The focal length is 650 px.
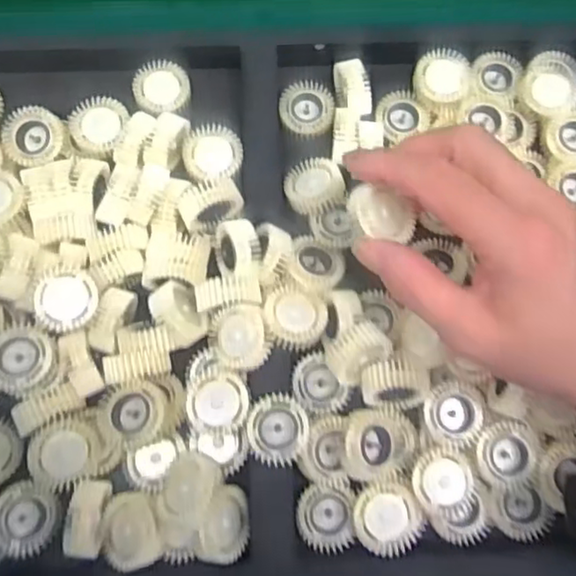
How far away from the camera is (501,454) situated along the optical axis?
32.7cm

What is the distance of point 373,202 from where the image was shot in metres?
0.286

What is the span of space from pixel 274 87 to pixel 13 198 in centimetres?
14.9

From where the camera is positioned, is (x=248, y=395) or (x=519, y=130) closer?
(x=248, y=395)

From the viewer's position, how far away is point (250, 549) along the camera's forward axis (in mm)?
316

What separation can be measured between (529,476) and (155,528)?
7.05 inches

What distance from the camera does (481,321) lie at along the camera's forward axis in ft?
0.838

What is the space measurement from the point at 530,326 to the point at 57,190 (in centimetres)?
23.9

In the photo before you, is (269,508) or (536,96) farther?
(536,96)

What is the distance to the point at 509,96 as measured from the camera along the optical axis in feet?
1.211

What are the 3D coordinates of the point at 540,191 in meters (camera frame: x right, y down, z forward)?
(0.102, -0.039, 0.256)

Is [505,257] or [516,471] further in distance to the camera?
[516,471]

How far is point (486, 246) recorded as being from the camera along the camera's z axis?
0.798 ft

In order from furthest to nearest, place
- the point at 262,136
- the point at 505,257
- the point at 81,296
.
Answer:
the point at 262,136
the point at 81,296
the point at 505,257

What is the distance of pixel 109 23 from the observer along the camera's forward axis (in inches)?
15.53

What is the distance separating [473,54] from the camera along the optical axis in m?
0.371

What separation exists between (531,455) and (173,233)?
0.212 metres

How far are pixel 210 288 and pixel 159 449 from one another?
8.4 centimetres

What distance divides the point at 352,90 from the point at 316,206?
69 mm

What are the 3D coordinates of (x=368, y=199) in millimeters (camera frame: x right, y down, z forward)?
(36, -40, 284)

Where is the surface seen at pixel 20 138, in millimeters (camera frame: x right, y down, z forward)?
(-145, -82, 345)

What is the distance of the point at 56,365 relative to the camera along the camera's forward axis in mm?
326

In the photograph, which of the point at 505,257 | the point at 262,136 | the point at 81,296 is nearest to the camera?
the point at 505,257
